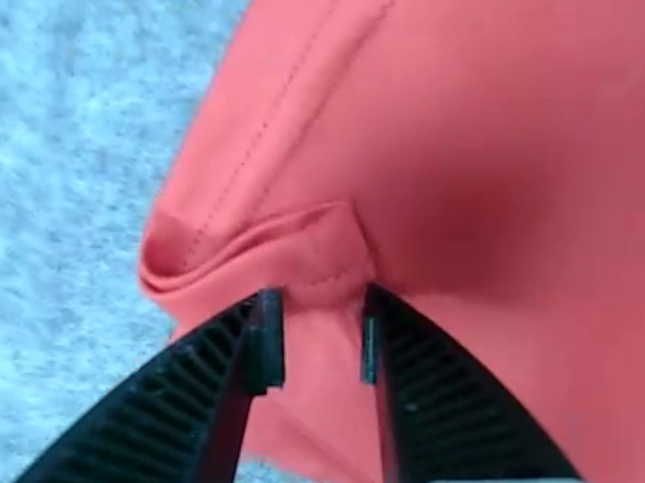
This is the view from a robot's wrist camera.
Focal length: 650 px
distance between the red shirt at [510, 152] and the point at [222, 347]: 6 centimeters.
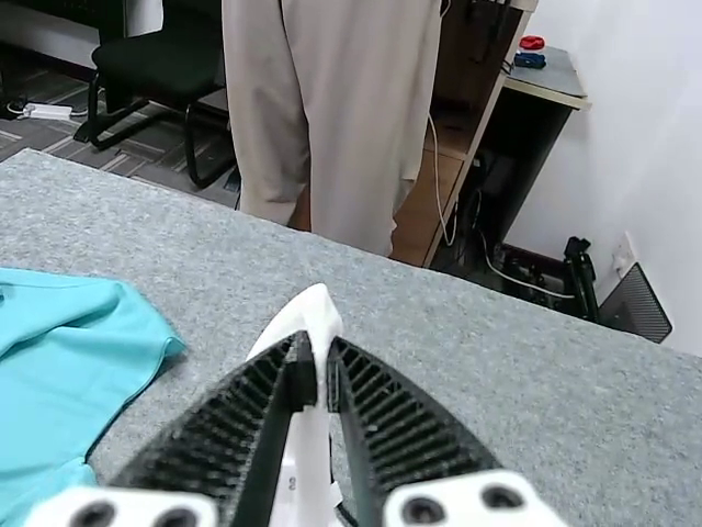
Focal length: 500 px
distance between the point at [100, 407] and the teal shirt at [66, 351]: 6 centimeters.
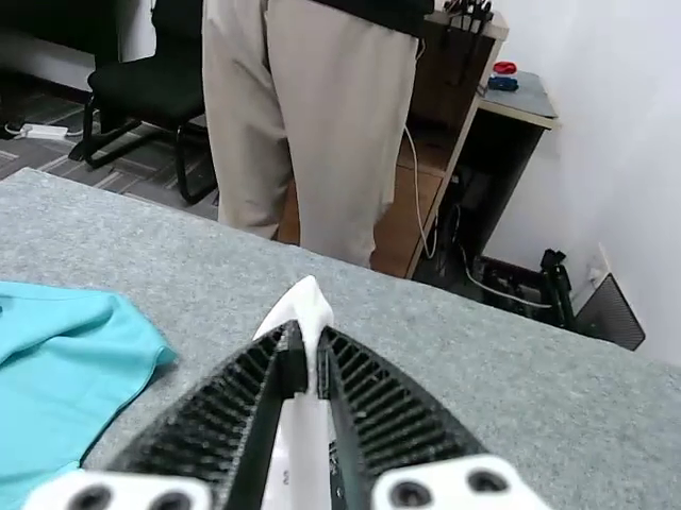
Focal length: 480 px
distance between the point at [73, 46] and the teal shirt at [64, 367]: 215 centimeters.
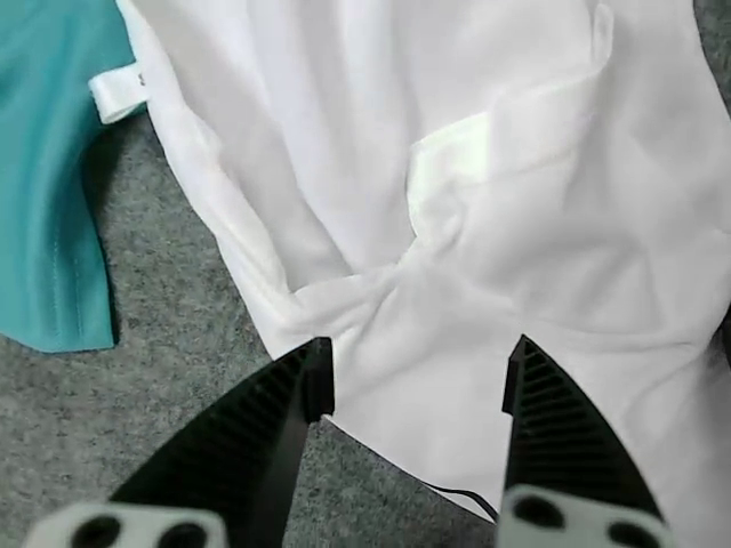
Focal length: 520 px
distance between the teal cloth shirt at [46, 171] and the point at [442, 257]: 14 centimeters.
